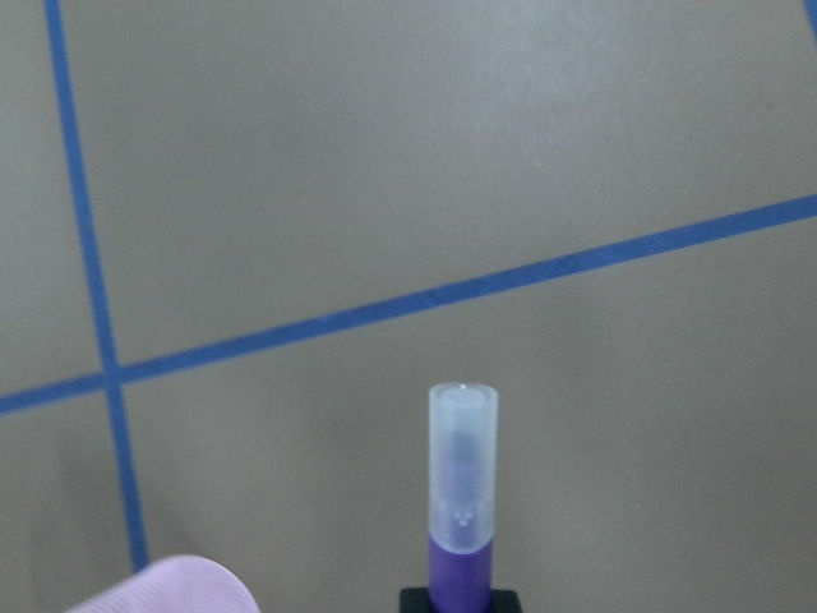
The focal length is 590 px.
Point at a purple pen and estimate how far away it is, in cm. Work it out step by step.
Pixel: (461, 408)
Edges: (429, 498), (493, 498)
Apparent size = 493 − 429 = 64 px
Actual size ≈ 1.6 cm
Distance from the camera = focal length × actual size / apparent size = 590 × 1.6 / 64 = 14.8 cm
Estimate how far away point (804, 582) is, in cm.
25.9
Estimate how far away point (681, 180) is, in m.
0.29
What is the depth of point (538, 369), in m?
0.29
